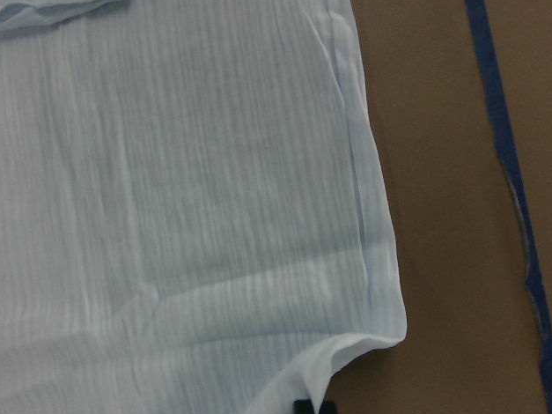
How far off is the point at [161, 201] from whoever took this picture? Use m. Roughly 0.218m from the viewpoint.
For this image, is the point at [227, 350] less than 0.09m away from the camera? No
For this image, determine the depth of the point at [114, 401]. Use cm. Depth: 21.5cm.
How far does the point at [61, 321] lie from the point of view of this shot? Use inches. Looks like 8.7in.
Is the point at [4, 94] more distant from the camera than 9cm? Yes
